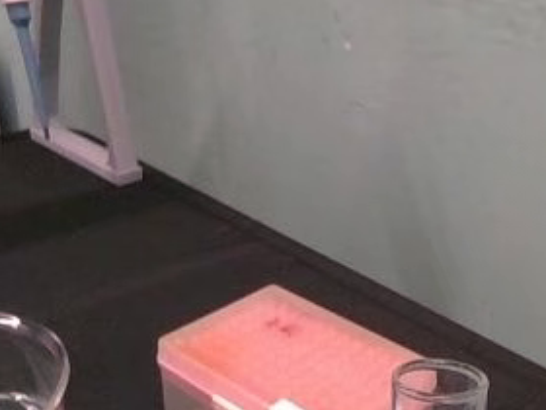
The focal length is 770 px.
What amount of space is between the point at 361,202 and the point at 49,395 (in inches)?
28.01

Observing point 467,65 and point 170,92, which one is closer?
point 467,65

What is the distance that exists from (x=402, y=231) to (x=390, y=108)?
150 mm

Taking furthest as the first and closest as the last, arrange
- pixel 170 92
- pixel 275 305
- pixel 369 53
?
pixel 170 92 → pixel 369 53 → pixel 275 305

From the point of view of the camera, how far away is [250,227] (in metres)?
0.639

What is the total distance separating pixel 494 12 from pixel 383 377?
0.490m

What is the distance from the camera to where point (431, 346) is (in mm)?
483

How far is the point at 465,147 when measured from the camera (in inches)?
31.81

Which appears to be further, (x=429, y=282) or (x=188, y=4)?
(x=188, y=4)

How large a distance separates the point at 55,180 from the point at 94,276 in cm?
19.9

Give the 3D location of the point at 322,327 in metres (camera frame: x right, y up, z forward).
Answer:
(0.027, -0.064, 0.402)

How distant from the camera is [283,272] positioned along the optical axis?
1.864ft

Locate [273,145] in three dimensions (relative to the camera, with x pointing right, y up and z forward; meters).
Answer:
(0.004, 0.081, 1.061)

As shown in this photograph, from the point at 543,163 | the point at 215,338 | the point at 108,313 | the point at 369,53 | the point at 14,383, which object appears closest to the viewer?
the point at 14,383

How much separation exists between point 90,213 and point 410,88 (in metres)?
0.378

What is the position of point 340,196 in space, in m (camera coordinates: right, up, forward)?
(0.088, 0.011, 0.985)

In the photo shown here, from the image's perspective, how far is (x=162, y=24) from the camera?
119.0 cm

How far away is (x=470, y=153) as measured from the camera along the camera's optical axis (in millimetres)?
803

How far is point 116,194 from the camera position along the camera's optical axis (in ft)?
2.301

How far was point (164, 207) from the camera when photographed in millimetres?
673

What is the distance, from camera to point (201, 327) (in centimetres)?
40.4

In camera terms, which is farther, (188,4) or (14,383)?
(188,4)

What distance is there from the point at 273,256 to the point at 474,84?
321mm
